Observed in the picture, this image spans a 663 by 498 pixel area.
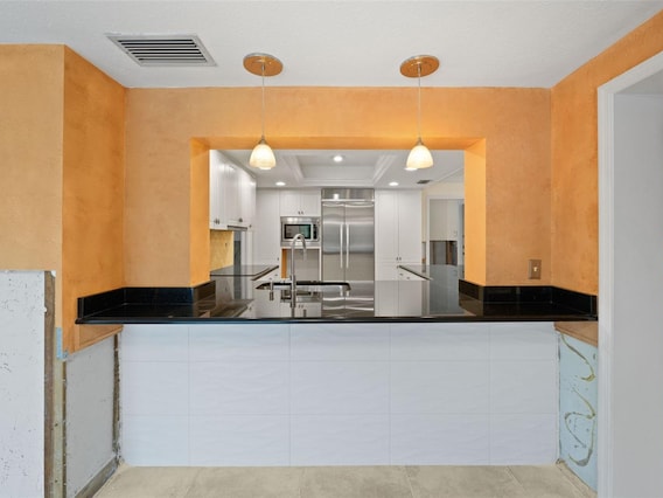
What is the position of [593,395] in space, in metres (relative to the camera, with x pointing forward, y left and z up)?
(1.83, -1.37, -0.76)

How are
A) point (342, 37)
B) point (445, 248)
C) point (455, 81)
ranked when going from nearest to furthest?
point (342, 37), point (455, 81), point (445, 248)

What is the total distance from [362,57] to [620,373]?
6.49 ft

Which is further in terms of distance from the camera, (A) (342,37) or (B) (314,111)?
(B) (314,111)

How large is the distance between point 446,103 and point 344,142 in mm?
639

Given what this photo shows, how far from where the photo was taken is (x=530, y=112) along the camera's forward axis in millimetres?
2101

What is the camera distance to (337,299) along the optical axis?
2.22 m

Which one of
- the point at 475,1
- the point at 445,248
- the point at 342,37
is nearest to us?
the point at 475,1

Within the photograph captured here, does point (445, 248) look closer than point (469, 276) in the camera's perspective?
No

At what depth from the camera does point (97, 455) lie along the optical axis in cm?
194

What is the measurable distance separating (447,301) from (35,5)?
2.37 meters

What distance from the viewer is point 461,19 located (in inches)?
57.6

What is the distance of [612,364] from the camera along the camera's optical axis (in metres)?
1.68

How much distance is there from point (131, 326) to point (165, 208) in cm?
72

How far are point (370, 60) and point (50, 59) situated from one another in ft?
4.95

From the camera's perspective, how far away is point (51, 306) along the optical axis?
166 centimetres

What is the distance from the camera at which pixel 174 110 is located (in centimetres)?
212

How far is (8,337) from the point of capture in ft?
5.54

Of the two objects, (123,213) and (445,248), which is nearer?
(123,213)

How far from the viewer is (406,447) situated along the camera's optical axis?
211cm

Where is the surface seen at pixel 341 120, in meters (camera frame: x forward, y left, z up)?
(2.09, -0.06, 0.76)

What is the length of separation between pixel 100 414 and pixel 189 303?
0.75 metres

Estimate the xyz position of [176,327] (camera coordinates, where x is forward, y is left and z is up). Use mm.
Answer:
(2118, 916, -467)
